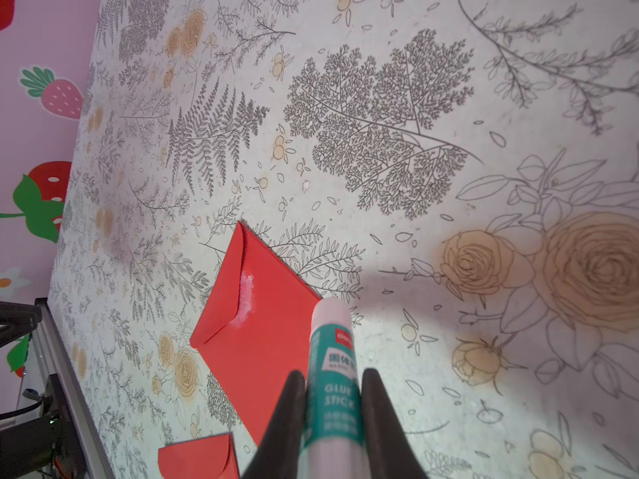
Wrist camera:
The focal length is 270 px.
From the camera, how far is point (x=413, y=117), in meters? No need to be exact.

The camera is 0.13 meters from point (x=413, y=117).

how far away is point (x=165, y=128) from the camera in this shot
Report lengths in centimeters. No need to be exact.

30 centimeters from the camera.

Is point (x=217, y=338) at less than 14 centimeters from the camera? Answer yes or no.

no

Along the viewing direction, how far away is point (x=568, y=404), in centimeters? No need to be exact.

Close to 9 centimeters.

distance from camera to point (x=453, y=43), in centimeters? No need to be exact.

The depth is 12 centimeters.

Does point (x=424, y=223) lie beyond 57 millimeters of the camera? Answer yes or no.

yes

